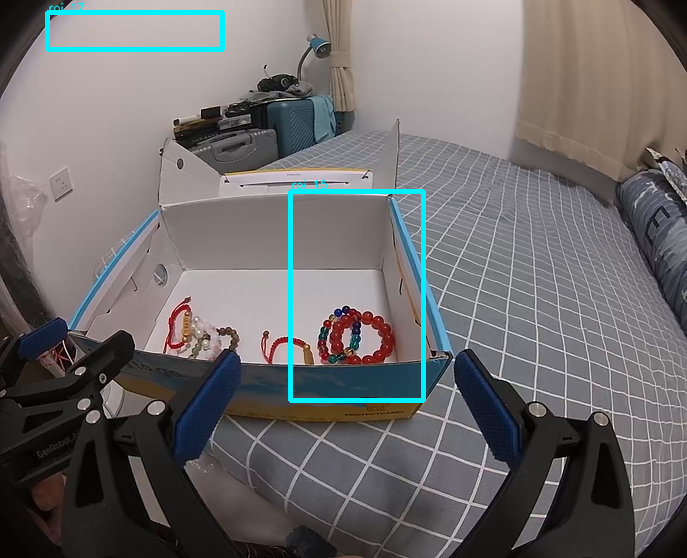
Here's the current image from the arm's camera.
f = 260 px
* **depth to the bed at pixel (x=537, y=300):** 35 cm.
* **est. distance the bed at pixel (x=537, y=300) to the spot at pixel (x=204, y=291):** 52 cm.
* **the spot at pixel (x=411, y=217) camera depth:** 57 cm.
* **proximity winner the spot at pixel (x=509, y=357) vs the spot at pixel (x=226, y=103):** The spot at pixel (x=509, y=357).
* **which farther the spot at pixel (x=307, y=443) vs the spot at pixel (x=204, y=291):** The spot at pixel (x=204, y=291).
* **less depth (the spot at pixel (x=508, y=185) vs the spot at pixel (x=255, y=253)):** The spot at pixel (x=255, y=253).
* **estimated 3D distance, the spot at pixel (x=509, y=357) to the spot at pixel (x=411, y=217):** 38 cm.
